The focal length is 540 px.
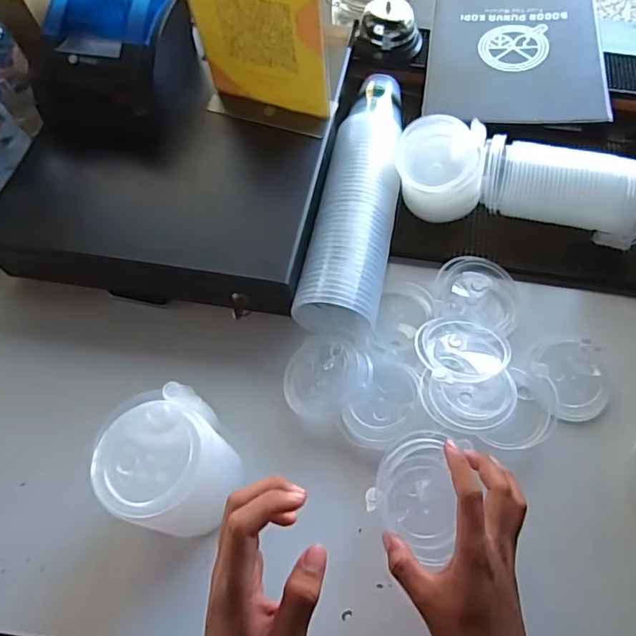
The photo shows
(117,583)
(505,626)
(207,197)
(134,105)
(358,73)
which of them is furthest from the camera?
(358,73)

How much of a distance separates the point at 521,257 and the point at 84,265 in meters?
0.53

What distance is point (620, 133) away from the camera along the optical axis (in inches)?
27.50

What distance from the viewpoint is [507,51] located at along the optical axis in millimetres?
678

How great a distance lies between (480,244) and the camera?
668 millimetres

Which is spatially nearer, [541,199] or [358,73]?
[541,199]

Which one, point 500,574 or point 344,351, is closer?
point 500,574

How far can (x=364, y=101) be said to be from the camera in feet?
2.25

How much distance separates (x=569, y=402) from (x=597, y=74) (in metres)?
0.42

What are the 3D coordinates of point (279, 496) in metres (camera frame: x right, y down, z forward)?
(-0.022, 0.114, 0.371)

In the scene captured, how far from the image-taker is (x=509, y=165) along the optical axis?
0.58 meters

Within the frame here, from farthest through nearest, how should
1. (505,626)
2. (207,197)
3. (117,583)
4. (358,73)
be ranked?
(358,73)
(207,197)
(117,583)
(505,626)

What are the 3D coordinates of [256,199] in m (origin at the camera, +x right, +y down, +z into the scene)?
(-0.072, -0.152, 0.674)

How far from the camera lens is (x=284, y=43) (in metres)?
0.55

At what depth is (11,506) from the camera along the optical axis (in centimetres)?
57.2

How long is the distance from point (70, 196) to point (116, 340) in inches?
6.75

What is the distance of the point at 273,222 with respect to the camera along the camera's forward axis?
2.215 ft

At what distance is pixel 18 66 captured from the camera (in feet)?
2.05

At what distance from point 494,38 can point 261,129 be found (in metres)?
0.35

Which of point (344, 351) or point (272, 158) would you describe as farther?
point (272, 158)

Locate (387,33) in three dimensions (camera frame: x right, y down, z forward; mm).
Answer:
(97, -395, 699)

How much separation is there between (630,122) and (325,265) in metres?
0.50

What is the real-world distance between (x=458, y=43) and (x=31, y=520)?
74.8cm
